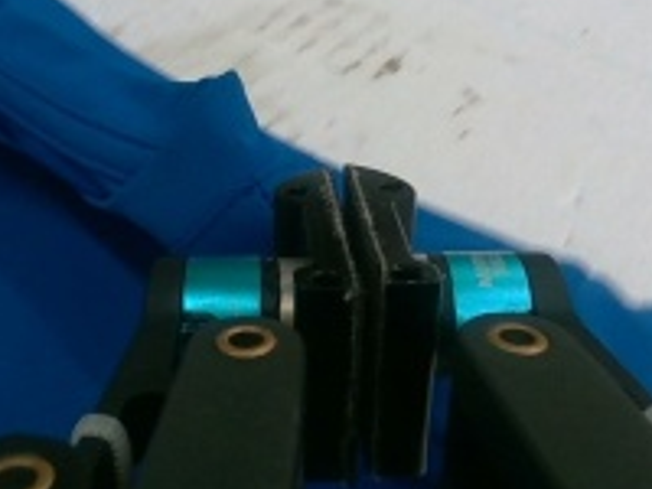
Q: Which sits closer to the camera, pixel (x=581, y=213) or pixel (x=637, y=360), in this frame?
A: pixel (x=637, y=360)
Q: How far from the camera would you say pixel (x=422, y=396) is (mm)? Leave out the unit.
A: 88
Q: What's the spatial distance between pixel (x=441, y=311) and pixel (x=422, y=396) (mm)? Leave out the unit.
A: 11
